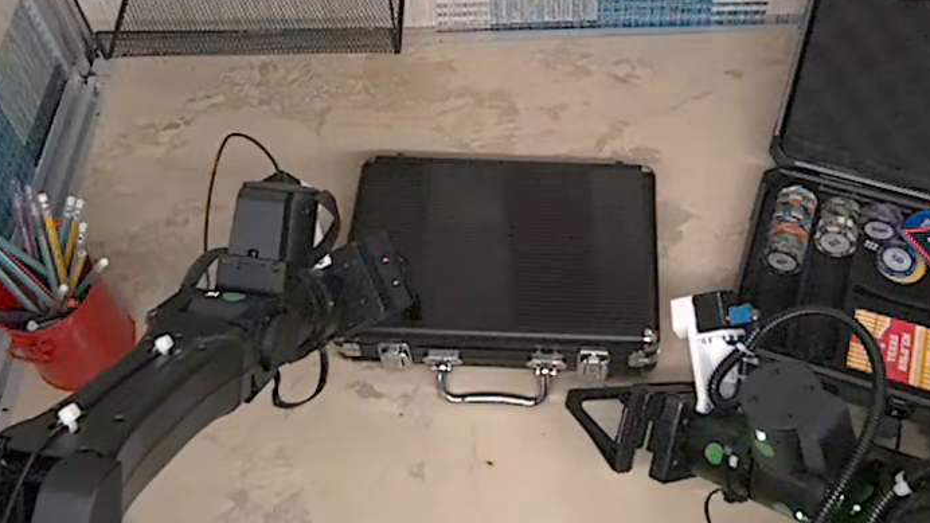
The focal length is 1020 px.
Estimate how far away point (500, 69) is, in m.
1.21
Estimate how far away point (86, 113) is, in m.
1.19
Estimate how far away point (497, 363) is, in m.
0.94
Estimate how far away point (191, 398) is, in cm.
57.8
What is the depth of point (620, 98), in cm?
116.6
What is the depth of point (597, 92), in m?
1.17
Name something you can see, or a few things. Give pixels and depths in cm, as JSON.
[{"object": "bundle of coloured pencils", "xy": [42, 262], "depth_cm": 89.9}]
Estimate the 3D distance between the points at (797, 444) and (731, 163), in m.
0.46
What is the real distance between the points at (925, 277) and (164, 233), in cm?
77.4
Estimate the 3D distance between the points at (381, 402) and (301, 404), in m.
0.18
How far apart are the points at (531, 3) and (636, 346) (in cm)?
49.0
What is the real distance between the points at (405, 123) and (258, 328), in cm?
51.7
